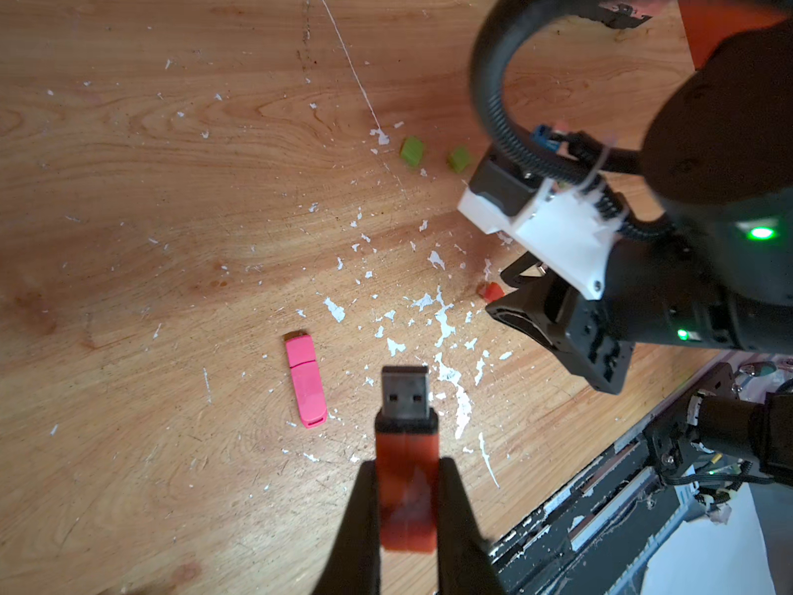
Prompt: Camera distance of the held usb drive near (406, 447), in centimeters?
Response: 8.1

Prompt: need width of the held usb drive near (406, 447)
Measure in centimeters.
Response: 1.5

